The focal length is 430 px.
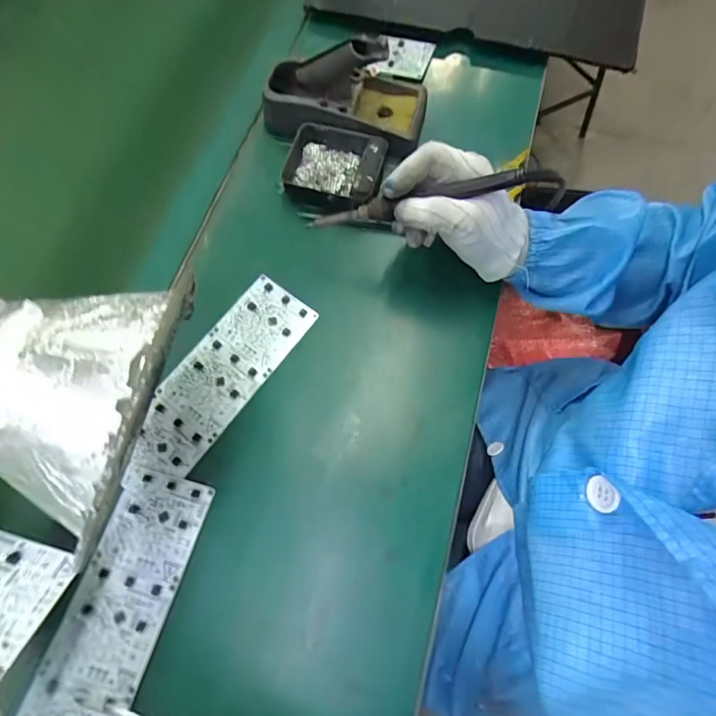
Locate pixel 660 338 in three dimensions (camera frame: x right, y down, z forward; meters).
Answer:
(0.177, -0.011, 0.254)

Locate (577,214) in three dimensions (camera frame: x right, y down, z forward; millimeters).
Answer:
(190, -124, 374)

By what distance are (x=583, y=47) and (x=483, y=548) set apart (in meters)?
0.868

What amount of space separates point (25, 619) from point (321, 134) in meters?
0.462

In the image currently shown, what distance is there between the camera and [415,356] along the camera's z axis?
1.630 ft

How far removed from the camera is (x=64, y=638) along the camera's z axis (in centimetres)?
30.4

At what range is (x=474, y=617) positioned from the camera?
416 mm

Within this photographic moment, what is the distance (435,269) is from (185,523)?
0.310 m

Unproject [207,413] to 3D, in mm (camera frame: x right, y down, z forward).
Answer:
(-128, 47, 367)

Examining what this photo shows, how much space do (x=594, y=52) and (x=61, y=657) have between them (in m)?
1.141

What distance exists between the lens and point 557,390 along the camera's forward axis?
490mm

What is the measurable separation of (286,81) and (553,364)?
45.9 cm

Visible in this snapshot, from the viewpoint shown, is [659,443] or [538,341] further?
[538,341]

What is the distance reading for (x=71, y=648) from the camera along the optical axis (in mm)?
302

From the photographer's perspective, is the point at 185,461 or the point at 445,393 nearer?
the point at 185,461

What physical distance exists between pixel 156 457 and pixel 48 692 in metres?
0.163

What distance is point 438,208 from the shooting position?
0.322 m

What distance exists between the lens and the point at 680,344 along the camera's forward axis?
9.69 inches

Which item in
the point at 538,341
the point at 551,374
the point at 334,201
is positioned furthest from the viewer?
the point at 538,341

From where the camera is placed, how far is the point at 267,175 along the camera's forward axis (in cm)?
51.0

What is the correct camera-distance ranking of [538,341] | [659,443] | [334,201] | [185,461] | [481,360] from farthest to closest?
[538,341], [481,360], [334,201], [185,461], [659,443]

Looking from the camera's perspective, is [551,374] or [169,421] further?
[551,374]

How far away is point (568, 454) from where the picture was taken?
0.287 metres
